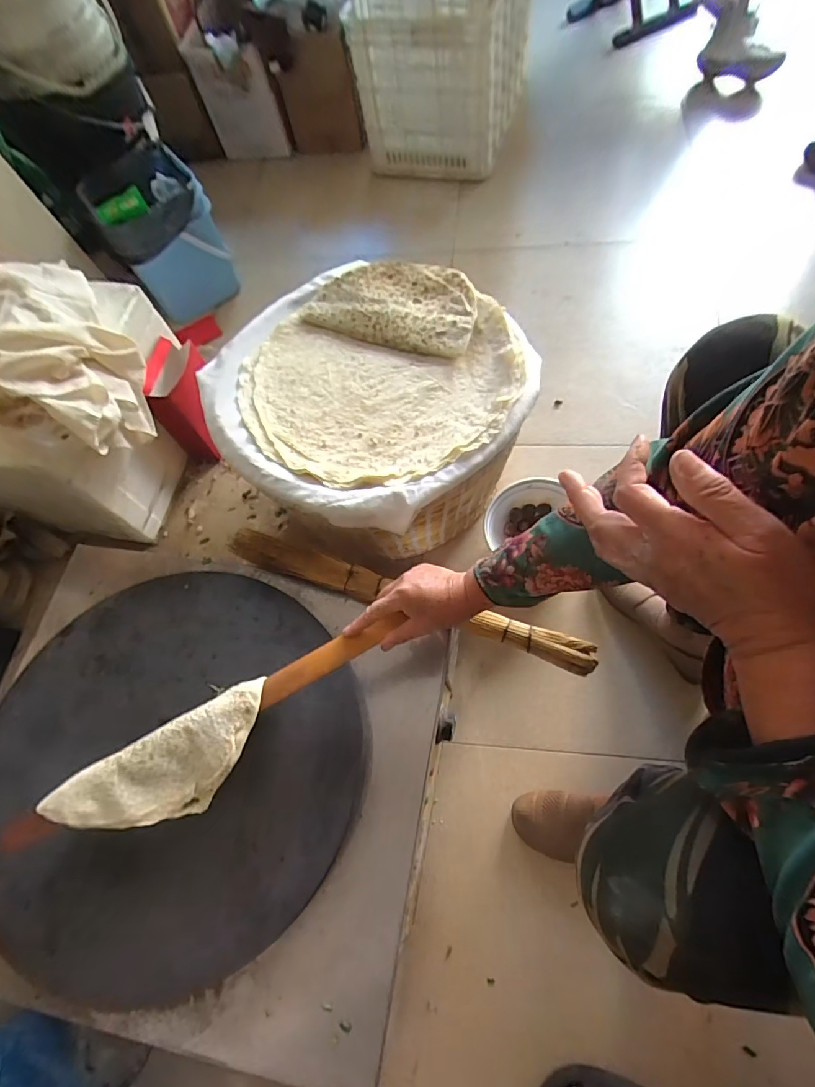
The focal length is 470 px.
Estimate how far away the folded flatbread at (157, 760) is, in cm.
51.6
